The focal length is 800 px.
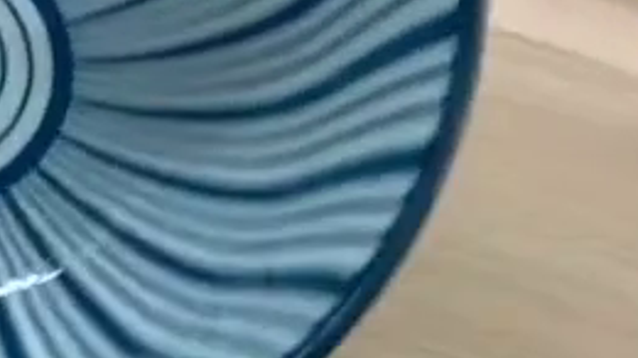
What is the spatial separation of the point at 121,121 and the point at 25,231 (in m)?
0.022

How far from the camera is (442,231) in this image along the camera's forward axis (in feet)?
0.690

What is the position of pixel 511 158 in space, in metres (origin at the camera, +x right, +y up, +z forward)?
(0.049, 0.005, 0.219)

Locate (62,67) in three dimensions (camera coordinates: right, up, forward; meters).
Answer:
(-0.040, 0.017, 0.123)

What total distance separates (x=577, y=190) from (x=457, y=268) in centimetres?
3.9

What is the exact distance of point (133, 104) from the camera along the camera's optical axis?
0.121 meters

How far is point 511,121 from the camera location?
0.222 m

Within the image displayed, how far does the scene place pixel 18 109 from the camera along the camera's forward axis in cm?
12.2

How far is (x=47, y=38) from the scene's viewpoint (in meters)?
0.123

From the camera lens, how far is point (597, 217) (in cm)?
21.9

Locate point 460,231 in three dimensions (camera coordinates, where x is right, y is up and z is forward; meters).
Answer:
(0.035, -0.014, 0.211)

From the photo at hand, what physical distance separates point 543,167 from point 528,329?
4.3 cm

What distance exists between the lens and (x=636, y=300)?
0.214 metres

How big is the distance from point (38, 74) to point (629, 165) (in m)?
0.160

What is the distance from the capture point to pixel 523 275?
0.692 feet

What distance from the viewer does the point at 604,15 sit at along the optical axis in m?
0.280
